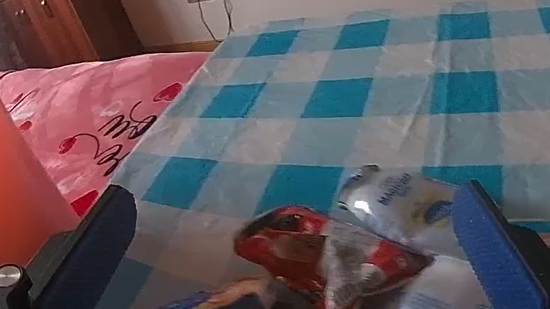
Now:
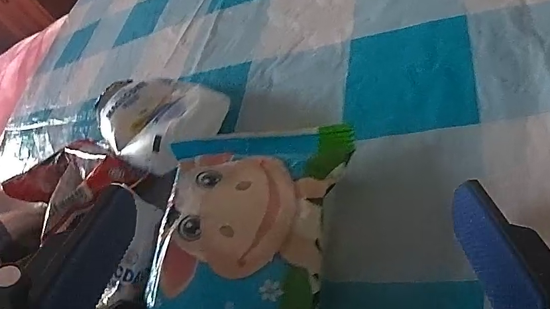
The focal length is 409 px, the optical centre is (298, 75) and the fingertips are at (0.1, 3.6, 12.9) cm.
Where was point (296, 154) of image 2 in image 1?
out of view
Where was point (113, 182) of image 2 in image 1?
[401, 269]
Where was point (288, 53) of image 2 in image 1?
[533, 163]
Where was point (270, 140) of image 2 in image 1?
out of view
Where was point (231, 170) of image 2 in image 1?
out of view
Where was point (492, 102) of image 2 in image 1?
out of view
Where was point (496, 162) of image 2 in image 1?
out of view
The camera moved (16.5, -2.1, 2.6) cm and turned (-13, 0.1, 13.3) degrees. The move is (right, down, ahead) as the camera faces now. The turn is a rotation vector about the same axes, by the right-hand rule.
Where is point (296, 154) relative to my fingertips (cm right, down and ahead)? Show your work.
Same point in image 1: out of view, so can't triangulate
Depth ≈ 14.4 cm
Right of the camera = (x - centre x) * depth / focal length = (296 - 298) * 14.4 / 409 = -0.1 cm
Down from the camera = (y - centre y) * depth / focal length = (154 - 75) * 14.4 / 409 = 2.8 cm
From the fingertips = (right, down, depth) - fingertips = (-0.1, 2.8, 14.4) - (0.1, 3.6, 12.9) = (-0.2, -0.8, 1.5) cm
Between the fingers? no
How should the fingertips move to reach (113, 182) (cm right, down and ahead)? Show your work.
Same point in image 1: (401, 269)
Lens distortion: too large to triangulate
Depth ≈ 18.7 cm
Right of the camera ≈ -9.4 cm
Down from the camera ≈ 5.4 cm
From the fingertips = (right, down, depth) - fingertips = (-9.4, 5.4, 18.7) - (0.1, 3.6, 12.9) = (-9.5, 1.8, 5.8) cm
Between the fingers? no
